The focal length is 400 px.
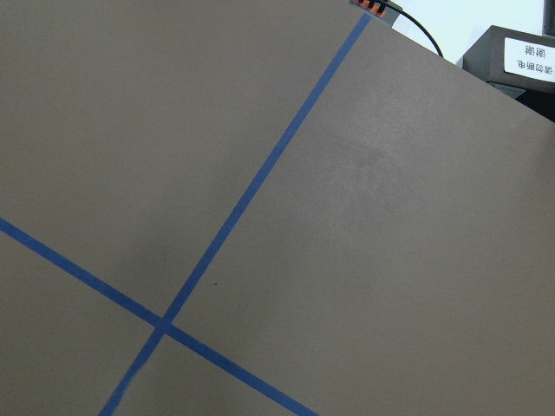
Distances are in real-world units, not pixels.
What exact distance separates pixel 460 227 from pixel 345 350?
173 mm

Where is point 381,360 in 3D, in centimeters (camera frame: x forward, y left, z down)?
(38.1, -9.9, 14.7)

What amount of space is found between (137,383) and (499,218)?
39.3cm

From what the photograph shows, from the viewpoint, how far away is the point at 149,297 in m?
0.375

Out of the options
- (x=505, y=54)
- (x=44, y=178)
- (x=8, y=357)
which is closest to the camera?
(x=8, y=357)

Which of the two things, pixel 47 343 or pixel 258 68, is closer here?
pixel 47 343

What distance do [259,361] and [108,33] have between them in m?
0.370

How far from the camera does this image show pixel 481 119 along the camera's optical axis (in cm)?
44.0

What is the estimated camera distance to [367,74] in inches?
17.28

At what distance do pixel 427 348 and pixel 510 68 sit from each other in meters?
0.363

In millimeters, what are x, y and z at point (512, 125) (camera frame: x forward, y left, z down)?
(442, -259, -90)

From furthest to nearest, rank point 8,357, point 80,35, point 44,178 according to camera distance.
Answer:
1. point 80,35
2. point 44,178
3. point 8,357

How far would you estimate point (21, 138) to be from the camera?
394 millimetres

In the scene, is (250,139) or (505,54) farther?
(505,54)

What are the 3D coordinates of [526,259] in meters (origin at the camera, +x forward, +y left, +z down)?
(0.413, -0.258, 0.055)

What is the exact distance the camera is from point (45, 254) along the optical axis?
375 mm

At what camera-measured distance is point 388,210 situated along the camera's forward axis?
0.411 metres

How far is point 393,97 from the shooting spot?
436mm

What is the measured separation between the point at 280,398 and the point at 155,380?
115mm

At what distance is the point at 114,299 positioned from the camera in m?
0.372

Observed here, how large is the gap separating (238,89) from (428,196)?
0.229 m

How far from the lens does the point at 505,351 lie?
39.3 cm

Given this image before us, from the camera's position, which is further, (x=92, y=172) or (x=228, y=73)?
(x=228, y=73)
